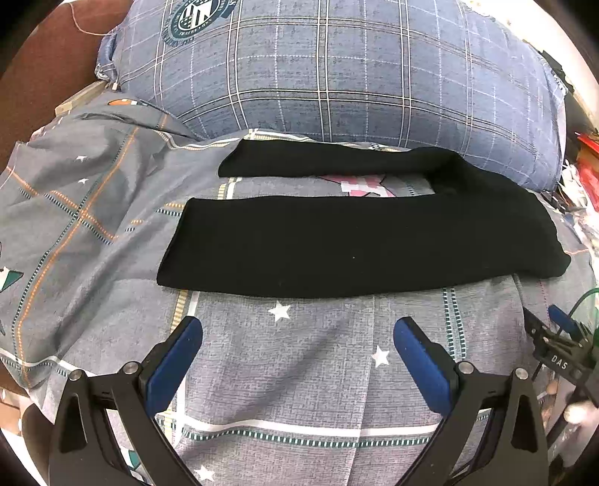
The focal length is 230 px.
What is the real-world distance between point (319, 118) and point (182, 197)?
27.6 centimetres

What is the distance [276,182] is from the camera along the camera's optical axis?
265mm

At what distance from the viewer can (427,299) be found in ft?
0.56

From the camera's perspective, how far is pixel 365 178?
281mm

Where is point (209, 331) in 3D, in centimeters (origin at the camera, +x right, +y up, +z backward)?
(-6.7, -6.2, -15.9)

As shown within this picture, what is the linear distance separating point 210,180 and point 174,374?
0.25 metres

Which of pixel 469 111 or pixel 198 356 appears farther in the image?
pixel 469 111

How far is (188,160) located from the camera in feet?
1.05

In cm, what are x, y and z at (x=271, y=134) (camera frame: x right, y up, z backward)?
(-4.6, 20.4, -36.6)

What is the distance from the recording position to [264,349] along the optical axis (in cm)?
15.1

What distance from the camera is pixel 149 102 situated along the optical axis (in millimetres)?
320

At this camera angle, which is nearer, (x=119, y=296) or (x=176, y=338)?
(x=176, y=338)

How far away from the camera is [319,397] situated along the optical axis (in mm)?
132

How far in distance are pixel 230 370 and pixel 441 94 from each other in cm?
54.0

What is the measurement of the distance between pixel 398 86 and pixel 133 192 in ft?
1.58

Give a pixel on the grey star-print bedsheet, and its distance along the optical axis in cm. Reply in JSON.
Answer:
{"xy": [307, 359], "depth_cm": 14.7}

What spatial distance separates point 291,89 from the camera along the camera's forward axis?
0.33m

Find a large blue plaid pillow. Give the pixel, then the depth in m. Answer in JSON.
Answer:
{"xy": [337, 74], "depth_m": 0.312}

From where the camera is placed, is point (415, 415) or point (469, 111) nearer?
point (415, 415)
